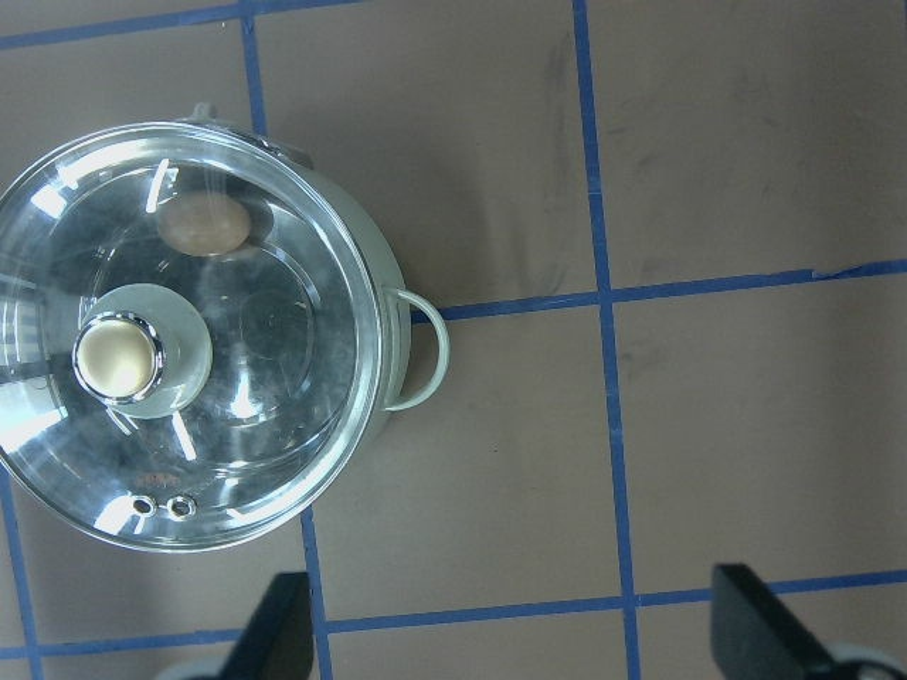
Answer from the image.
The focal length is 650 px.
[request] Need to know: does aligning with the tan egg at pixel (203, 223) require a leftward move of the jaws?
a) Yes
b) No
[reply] a) Yes
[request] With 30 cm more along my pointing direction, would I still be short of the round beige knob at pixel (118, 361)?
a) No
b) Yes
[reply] a) No
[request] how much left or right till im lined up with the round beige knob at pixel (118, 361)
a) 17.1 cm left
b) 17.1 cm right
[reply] a) 17.1 cm left
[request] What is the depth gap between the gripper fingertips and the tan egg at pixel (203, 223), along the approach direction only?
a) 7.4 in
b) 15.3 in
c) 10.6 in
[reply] c) 10.6 in
